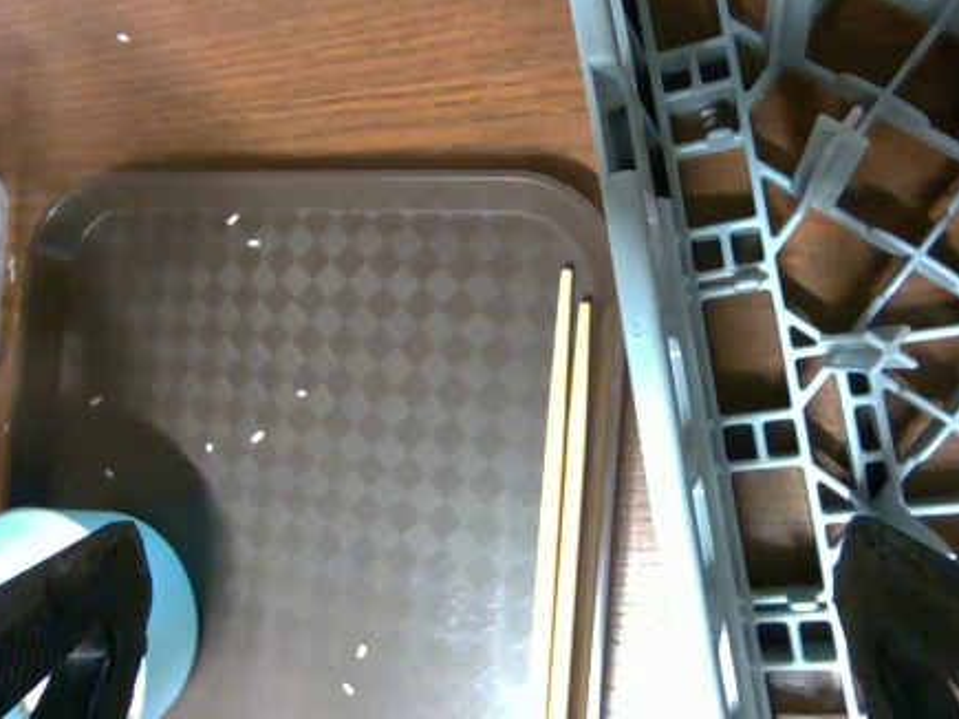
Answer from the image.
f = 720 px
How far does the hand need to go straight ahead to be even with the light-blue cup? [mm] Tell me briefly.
Around 166 mm forward.
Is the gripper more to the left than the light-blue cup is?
no
